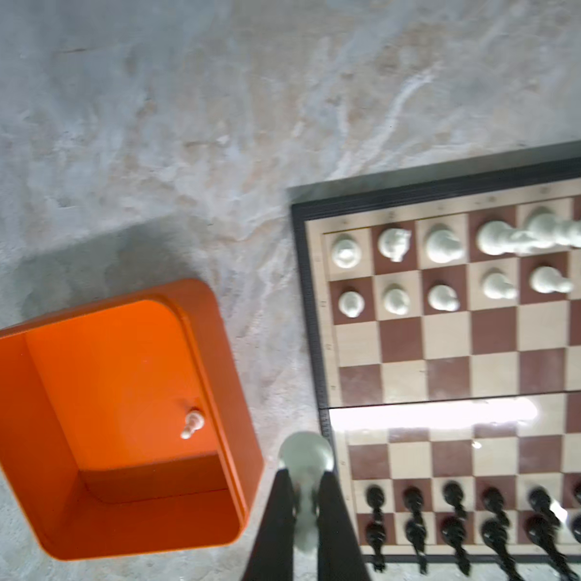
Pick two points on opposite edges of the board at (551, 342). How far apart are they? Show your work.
Actual span ≈ 24.6 cm
Edge pixels: (529, 167), (573, 517)
Span in pixels = √((573 - 529)² + (517 - 167)²) = 353 px
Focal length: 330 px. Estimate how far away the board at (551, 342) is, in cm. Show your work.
Depth = focal length · actual span / span in pixels = 330 · 24.6 / 353 = 23.0 cm
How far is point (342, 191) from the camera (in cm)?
23.3
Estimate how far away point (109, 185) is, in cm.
25.4
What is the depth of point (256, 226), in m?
0.247
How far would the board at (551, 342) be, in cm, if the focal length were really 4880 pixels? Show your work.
Depth = focal length · actual span / span in pixels = 4880 · 24.6 / 353 = 340.1 cm
